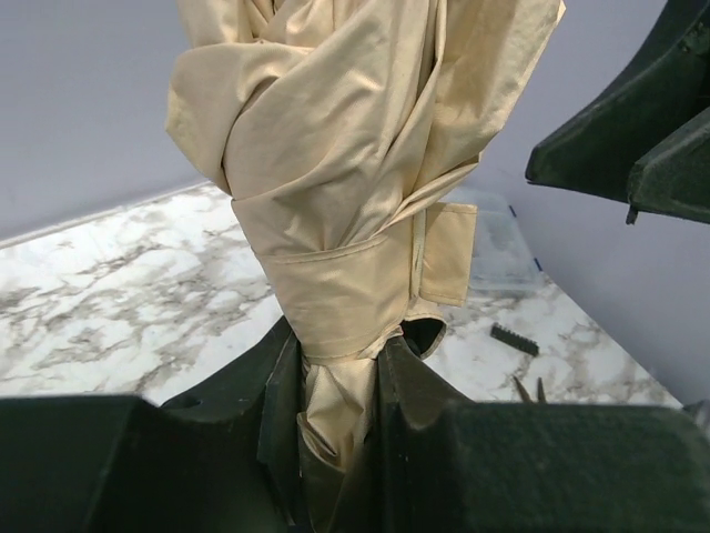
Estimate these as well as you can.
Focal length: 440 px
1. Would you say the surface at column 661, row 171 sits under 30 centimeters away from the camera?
Yep.
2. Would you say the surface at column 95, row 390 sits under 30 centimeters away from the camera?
Nope.
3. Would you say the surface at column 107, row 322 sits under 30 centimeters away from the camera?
Nope.
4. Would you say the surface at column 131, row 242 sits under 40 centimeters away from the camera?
Nope.
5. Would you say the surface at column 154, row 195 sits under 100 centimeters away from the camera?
Yep.
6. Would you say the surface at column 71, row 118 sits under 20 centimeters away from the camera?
Nope.
